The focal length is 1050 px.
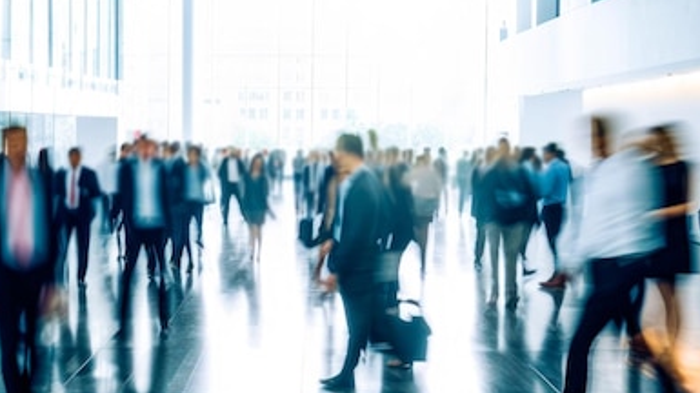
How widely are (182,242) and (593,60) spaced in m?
12.7

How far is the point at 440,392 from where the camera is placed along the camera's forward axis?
7.30 meters

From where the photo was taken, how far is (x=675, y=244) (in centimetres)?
700

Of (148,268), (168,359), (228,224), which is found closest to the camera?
(168,359)

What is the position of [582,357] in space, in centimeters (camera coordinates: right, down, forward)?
(141, 98, 638)

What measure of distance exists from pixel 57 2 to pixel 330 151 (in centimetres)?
848

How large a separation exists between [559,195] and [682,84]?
8.16 metres

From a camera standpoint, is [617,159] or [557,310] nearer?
[617,159]

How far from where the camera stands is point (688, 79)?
20321mm

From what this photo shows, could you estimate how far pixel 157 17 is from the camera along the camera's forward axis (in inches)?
1409

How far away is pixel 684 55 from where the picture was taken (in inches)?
712

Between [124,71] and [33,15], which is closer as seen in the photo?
[33,15]

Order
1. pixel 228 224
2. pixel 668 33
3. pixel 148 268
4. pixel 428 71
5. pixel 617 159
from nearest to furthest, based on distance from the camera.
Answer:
pixel 617 159 < pixel 148 268 < pixel 668 33 < pixel 228 224 < pixel 428 71

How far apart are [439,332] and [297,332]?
1.32 meters

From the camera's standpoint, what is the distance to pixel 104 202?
16236mm

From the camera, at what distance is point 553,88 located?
27.0m

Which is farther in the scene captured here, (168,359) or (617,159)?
(168,359)

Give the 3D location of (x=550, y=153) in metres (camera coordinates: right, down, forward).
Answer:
(2.64, -0.56, 13.97)

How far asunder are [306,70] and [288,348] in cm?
3226

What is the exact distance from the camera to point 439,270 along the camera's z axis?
14916 mm

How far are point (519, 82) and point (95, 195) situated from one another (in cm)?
2007

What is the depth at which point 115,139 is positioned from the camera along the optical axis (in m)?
29.7

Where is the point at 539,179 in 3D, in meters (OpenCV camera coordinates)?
(2.69, -0.24, 15.05)
